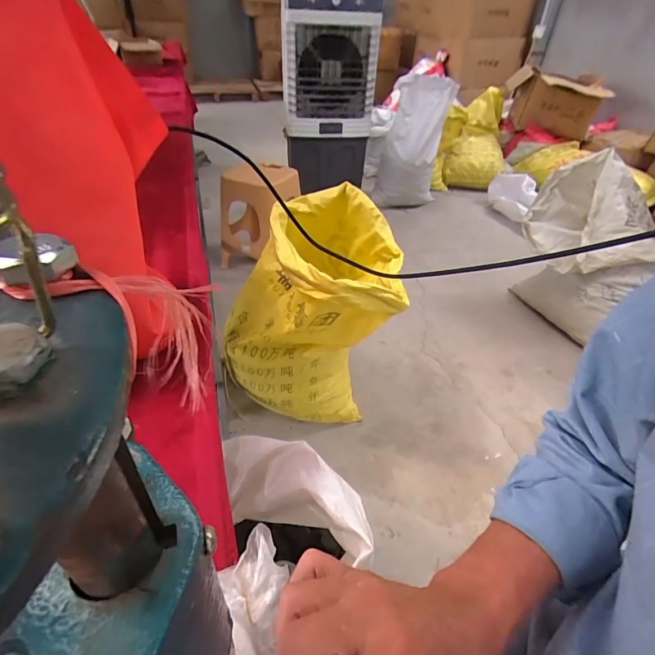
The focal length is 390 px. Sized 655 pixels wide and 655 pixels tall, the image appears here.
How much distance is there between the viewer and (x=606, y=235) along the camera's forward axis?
1.480 meters

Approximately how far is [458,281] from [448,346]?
0.442 metres

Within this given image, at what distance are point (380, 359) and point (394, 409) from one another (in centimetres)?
28.4

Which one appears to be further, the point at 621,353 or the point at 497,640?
the point at 621,353

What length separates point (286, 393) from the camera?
111.1 centimetres

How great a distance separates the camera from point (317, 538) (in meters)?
0.683

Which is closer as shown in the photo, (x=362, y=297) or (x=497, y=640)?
(x=497, y=640)

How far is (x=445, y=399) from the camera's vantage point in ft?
4.454

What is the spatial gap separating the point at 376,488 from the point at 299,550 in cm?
45.8

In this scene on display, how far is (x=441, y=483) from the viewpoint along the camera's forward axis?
1127 mm

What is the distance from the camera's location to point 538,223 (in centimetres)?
162.9

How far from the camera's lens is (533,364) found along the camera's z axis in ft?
4.975

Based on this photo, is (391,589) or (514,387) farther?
(514,387)

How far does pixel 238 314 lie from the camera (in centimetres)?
108.0

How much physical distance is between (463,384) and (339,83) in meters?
1.957

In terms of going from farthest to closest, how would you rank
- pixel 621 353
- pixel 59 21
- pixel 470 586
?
pixel 59 21 → pixel 621 353 → pixel 470 586

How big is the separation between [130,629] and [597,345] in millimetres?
347

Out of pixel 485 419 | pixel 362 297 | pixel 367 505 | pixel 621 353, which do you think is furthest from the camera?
pixel 485 419

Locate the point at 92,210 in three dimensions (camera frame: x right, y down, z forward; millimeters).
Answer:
(-218, -108, 364)

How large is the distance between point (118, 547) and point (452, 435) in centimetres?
127.6

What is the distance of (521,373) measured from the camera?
147.3 cm

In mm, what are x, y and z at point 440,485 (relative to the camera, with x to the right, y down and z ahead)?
(321, 451, 1117)

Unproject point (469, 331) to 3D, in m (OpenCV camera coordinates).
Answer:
(0.605, 0.018, 1.670)
